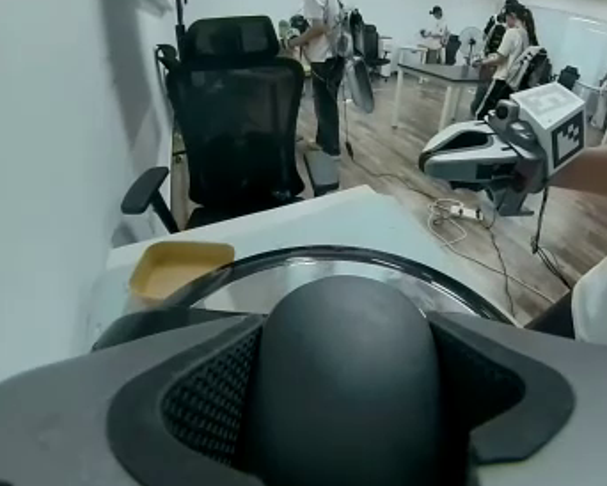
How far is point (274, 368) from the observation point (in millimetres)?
100

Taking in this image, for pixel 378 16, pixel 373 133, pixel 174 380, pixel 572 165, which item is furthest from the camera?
pixel 378 16

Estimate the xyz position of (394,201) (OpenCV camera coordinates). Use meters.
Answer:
(0.215, -0.095, 0.601)

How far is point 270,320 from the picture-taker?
109 millimetres

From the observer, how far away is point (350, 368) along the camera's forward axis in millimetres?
91

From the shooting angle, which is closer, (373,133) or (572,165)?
(572,165)

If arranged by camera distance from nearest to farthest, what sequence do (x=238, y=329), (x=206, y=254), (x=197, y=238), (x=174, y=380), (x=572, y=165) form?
(x=174, y=380) → (x=238, y=329) → (x=572, y=165) → (x=206, y=254) → (x=197, y=238)

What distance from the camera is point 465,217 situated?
166.9cm

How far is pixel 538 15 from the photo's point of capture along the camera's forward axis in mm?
2971

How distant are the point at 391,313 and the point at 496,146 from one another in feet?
0.841

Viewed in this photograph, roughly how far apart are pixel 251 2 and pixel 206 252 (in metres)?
4.681

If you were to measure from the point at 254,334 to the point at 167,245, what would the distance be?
1.373 ft

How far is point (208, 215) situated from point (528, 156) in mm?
1071

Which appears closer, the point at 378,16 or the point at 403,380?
the point at 403,380

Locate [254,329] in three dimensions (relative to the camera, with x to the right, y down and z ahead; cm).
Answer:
(-1.9, 3.4, 10.6)

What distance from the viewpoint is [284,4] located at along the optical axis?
331.4 cm

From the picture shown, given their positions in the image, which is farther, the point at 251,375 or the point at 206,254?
the point at 206,254

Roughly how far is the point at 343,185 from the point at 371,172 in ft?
1.070

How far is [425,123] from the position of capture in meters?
3.006

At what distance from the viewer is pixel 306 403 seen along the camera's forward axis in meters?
0.087

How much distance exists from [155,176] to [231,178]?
1.071 ft

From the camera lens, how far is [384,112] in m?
3.308

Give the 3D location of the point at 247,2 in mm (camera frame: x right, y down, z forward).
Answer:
(-1013, -3701, 3160)
